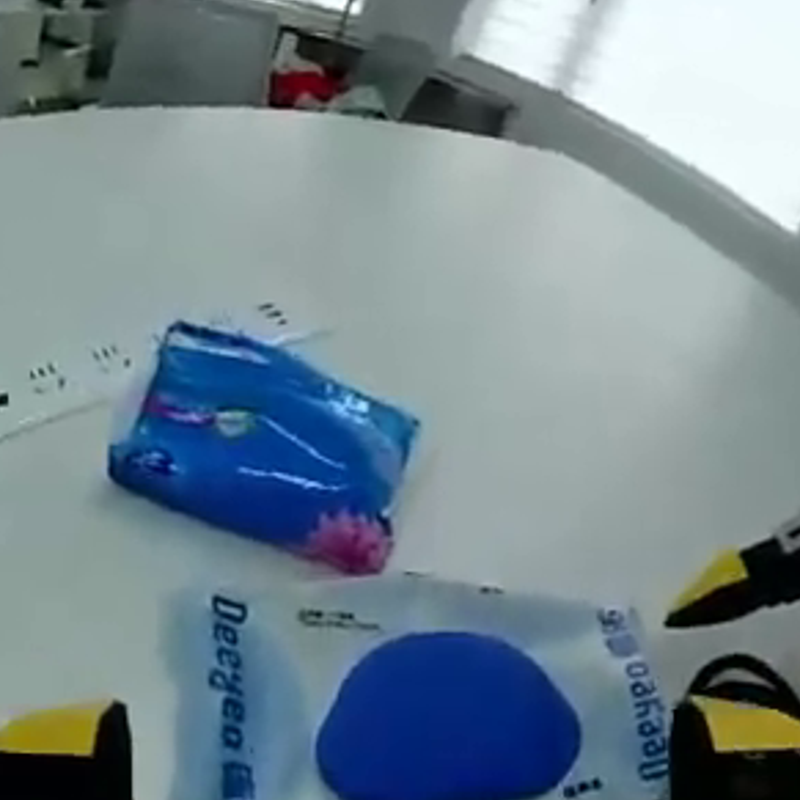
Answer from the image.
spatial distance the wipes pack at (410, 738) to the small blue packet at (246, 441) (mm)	143
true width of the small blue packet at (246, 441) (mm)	84
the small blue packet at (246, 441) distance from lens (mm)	251
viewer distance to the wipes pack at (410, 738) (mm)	196
